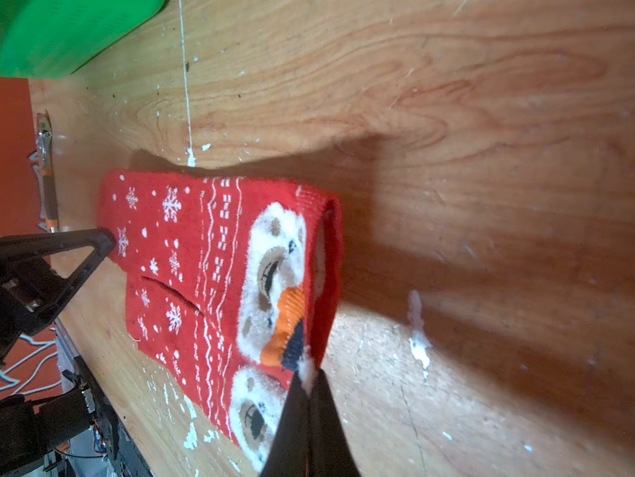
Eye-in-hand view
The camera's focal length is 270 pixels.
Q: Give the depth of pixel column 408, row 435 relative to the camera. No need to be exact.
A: About 12 cm
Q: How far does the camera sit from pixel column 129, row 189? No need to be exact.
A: About 23 cm
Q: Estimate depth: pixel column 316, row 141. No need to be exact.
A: About 13 cm
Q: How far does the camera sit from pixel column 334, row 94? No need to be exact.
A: About 12 cm
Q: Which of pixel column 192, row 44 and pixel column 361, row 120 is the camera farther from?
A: Pixel column 192, row 44
